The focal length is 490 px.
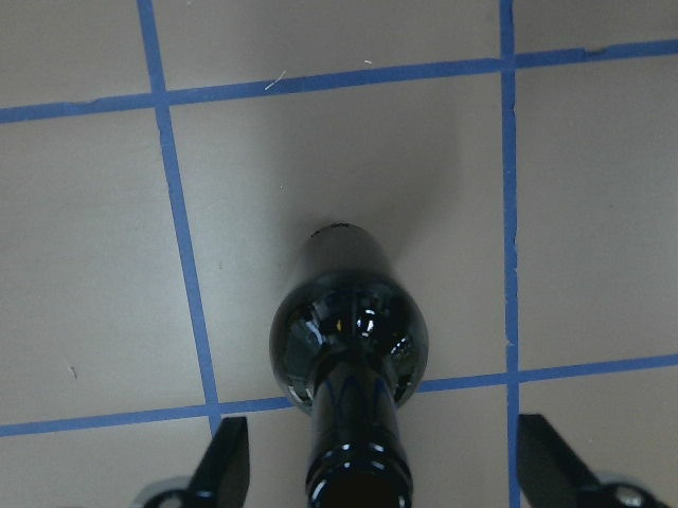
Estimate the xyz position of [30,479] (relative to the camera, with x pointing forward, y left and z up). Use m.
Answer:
(0.401, 0.259, -0.187)

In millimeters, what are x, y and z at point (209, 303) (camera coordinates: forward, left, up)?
(371, 102, -38)

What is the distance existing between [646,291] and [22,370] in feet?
1.602

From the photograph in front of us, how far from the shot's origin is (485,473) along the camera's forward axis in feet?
1.350

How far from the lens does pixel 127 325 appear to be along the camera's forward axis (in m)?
0.373

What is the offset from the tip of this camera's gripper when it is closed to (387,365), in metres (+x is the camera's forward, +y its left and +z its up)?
(0.039, -0.006, 0.013)

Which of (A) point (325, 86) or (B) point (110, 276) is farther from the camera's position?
(B) point (110, 276)

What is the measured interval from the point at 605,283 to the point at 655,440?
0.151 metres

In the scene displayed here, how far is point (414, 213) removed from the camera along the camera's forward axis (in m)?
0.360

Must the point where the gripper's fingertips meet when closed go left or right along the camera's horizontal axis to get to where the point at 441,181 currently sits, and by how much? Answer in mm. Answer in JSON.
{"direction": "right", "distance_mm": 59}

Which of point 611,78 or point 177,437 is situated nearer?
point 611,78

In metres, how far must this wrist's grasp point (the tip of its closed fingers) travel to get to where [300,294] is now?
0.079

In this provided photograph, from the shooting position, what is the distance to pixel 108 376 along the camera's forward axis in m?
0.383

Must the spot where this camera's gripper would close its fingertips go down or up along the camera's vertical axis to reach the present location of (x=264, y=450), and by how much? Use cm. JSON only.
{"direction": "down", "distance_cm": 10.3}

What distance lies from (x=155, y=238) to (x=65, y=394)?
14.9 centimetres

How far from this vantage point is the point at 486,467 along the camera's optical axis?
41.0 centimetres

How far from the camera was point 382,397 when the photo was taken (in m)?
0.159

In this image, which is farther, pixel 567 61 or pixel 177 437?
pixel 177 437

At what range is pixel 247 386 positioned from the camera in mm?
388

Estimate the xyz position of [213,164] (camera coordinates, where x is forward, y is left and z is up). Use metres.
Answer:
(0.348, 0.092, 0.063)

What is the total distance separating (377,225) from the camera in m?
0.361

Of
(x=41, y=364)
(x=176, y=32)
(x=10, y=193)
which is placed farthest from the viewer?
(x=41, y=364)

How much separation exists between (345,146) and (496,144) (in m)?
0.107

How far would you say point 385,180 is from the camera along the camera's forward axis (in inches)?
13.92

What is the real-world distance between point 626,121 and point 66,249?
0.416 meters

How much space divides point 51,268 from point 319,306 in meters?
0.257

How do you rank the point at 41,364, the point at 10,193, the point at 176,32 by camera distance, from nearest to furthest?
the point at 176,32 < the point at 10,193 < the point at 41,364
